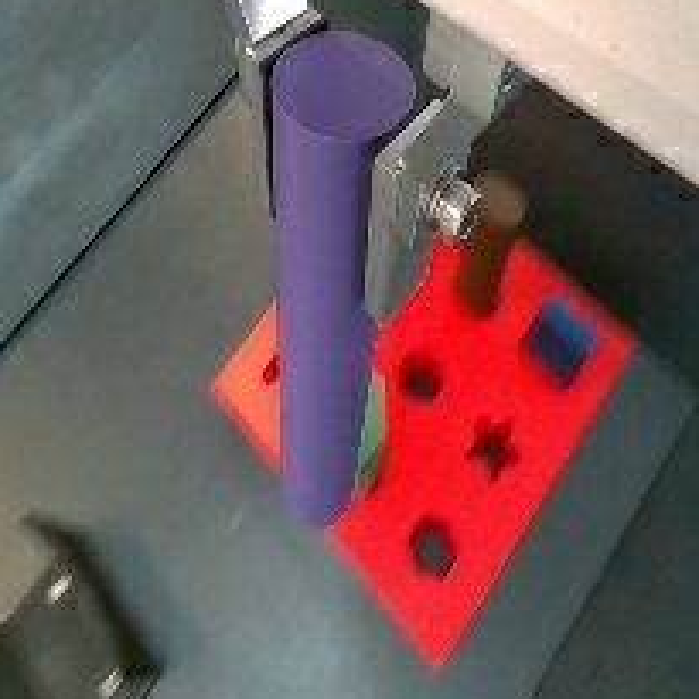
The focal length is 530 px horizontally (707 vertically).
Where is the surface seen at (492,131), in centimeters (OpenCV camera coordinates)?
(12.3, -14.1, 46.3)

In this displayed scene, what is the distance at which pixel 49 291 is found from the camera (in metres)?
0.512

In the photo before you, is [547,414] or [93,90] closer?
[547,414]

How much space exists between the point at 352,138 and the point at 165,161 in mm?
494

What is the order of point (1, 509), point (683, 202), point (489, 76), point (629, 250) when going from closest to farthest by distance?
point (489, 76) → point (683, 202) → point (629, 250) → point (1, 509)

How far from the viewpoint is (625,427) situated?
445 mm

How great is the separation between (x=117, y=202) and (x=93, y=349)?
118 millimetres

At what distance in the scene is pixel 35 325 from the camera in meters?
0.507

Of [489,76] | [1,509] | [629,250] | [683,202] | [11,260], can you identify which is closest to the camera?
[489,76]

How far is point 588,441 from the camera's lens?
0.444m

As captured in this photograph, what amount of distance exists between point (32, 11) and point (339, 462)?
492 millimetres

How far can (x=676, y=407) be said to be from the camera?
17.57 inches

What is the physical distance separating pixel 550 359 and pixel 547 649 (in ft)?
0.528

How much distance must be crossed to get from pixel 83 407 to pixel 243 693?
0.241 meters

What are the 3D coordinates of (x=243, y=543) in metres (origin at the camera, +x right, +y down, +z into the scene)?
(-0.088, 0.121, 0.438)

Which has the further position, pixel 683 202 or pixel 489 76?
pixel 683 202

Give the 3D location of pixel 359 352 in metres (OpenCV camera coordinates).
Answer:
(0.003, 0.001, 0.158)

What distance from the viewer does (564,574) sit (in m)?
0.417

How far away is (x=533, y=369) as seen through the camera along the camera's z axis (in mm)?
411

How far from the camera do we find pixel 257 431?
1.353 feet

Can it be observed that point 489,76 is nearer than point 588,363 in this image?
Yes

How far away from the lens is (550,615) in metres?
0.410

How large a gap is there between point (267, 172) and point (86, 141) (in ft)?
1.503
